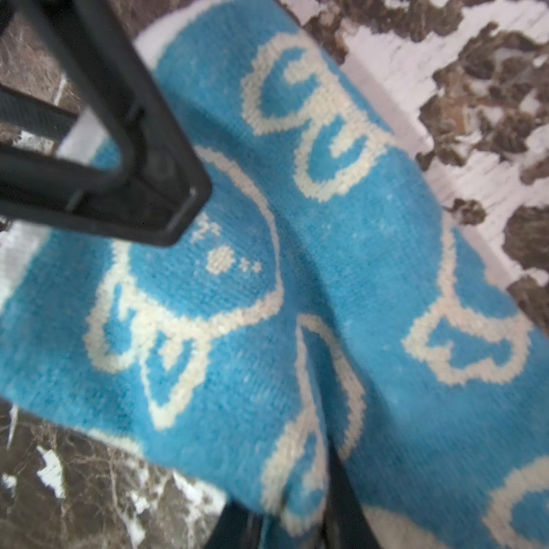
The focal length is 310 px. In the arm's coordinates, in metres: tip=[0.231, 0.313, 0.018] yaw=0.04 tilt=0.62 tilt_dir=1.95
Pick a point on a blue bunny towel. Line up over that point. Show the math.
Blue bunny towel: at (217, 323)
Spot straight below the gripper: (294, 437)
Offset right in the image: about -0.007 m
Offset up in the image: about 0.037 m
Image right, in the arm's axes = (cos(yaw), sin(yaw)) = (cos(0.04), sin(0.04)) = (0.999, 0.040)
Image up, in the arm's axes = (-sin(yaw), cos(yaw)) = (-0.040, 0.999)
Move = offset right * image right + offset up * image up = -0.007 * (0.999, 0.040) + 0.037 * (-0.040, 0.999) = (-0.008, 0.037) m
Target = tip + move = (0.231, 0.313) + (-0.008, 0.037) = (0.223, 0.350) m
Distance to move = sqrt((-0.008)^2 + 0.037^2) = 0.038 m
Already lined up (within 0.02 m)? 0.038 >= 0.02, so no
